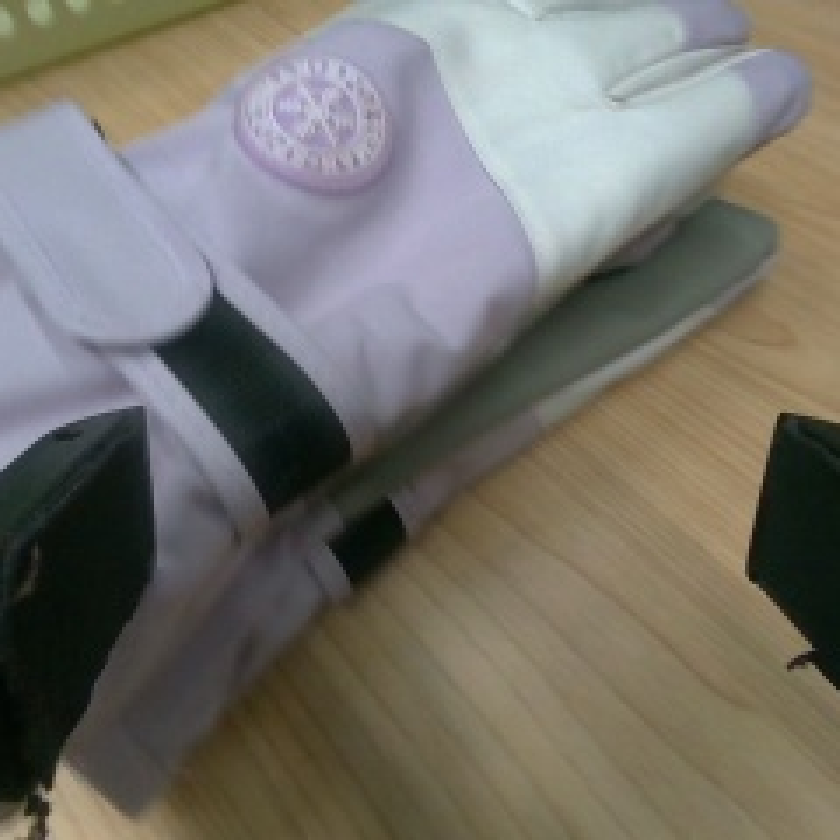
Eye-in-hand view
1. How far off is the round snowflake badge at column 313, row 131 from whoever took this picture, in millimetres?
139 millimetres
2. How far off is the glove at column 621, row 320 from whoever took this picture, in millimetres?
182 millimetres
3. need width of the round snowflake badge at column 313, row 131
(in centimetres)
2.8 centimetres
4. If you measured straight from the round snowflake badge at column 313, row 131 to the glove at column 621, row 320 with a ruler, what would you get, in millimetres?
87 millimetres
